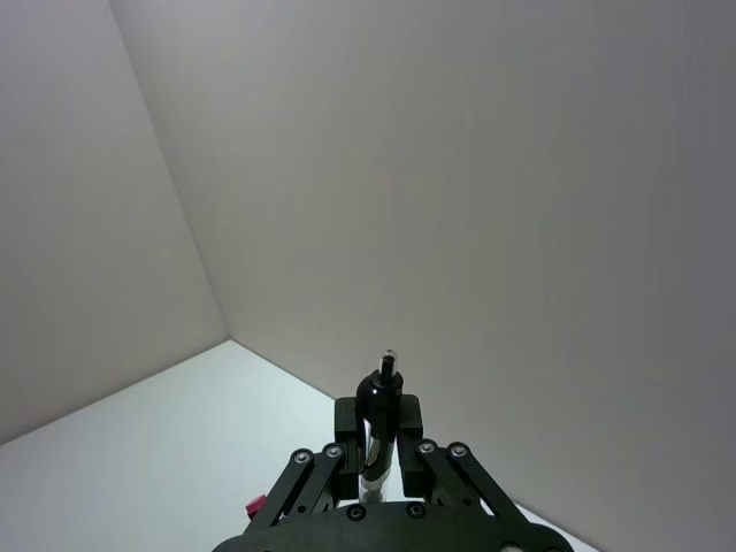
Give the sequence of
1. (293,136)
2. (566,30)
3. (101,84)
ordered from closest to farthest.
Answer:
1. (566,30)
2. (293,136)
3. (101,84)

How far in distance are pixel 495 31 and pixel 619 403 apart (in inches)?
9.68

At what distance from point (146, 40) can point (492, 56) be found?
61.9cm

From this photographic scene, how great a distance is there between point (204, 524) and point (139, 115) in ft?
2.192

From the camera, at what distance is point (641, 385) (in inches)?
10.96

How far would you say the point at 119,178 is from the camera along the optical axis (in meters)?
0.781

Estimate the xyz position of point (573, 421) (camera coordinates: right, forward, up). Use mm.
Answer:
(152, 331, -107)

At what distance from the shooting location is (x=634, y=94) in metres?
0.221

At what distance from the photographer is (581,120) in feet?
0.802

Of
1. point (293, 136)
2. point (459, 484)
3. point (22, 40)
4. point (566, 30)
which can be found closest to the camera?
point (459, 484)

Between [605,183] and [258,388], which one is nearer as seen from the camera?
[605,183]

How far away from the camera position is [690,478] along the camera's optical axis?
0.277 meters

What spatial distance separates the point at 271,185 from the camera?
546 millimetres

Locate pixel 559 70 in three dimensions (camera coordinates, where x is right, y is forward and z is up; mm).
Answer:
(105, 243, 112)

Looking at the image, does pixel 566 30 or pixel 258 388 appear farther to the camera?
pixel 258 388

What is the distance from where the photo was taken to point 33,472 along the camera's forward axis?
0.659m

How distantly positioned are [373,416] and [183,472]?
0.522m

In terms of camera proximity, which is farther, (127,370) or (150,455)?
(127,370)

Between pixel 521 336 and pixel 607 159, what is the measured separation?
0.145 m

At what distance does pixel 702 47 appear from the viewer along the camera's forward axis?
0.194 metres

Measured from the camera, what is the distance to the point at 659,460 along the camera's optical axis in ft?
0.947

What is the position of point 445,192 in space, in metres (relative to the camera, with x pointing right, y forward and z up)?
(0.060, 0.340, 0.063)

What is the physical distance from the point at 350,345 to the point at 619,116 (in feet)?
1.281
